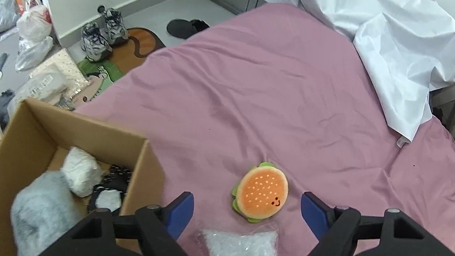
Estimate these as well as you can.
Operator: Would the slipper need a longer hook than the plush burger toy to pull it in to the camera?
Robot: yes
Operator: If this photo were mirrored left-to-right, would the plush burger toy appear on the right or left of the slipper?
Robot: left
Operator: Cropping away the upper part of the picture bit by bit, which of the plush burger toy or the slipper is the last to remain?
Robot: the plush burger toy
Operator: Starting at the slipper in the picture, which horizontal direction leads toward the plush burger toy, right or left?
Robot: right
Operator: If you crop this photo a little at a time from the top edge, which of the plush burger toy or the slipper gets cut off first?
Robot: the slipper
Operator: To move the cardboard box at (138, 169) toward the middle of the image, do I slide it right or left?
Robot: right
